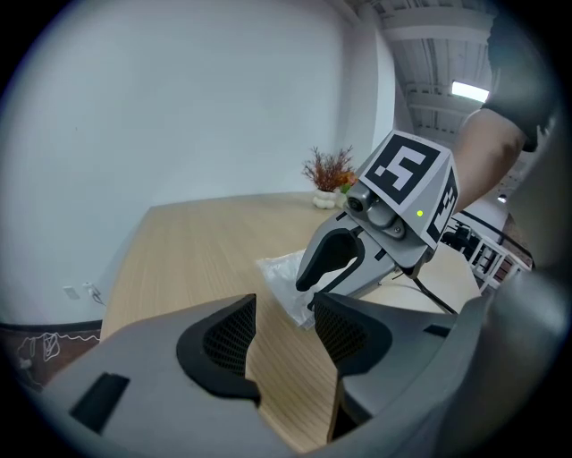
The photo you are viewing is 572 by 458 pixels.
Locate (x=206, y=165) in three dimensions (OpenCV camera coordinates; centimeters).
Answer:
(-36.1, -28.6, 54.8)

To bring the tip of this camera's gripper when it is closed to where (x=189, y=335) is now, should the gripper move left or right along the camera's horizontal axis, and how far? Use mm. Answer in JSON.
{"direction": "left", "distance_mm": 47}

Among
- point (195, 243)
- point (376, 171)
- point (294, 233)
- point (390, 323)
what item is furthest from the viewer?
point (294, 233)

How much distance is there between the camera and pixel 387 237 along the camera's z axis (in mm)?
102

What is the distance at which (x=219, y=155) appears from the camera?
56.4cm

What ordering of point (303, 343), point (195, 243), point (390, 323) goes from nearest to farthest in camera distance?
1. point (390, 323)
2. point (303, 343)
3. point (195, 243)

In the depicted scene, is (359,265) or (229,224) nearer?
(359,265)

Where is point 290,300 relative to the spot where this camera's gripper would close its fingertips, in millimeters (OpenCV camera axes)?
(1, 55, 74)

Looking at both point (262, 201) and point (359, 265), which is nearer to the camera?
point (359, 265)

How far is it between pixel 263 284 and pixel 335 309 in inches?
6.25

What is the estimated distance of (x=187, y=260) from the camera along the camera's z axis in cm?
22.9

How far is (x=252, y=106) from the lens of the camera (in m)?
0.539

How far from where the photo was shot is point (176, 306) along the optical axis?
144mm

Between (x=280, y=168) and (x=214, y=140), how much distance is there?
39.6 cm

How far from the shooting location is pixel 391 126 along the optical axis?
3.114 ft

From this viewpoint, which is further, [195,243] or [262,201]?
[262,201]

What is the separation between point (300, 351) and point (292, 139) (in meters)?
0.921

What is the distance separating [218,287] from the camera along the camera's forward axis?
0.189 m

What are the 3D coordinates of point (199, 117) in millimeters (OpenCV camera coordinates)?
(-367, -478, 440)

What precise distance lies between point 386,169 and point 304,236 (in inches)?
11.18

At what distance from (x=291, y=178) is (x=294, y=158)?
0.418ft

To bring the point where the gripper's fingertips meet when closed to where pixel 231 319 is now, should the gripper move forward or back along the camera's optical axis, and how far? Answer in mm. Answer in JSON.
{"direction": "back", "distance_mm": 46}

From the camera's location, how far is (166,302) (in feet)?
0.472

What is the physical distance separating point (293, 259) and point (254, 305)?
17.8 cm

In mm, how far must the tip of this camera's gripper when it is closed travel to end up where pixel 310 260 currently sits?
49

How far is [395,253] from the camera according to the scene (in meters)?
0.091

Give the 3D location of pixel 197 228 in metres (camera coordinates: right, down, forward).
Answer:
(-0.243, 0.006, 0.347)
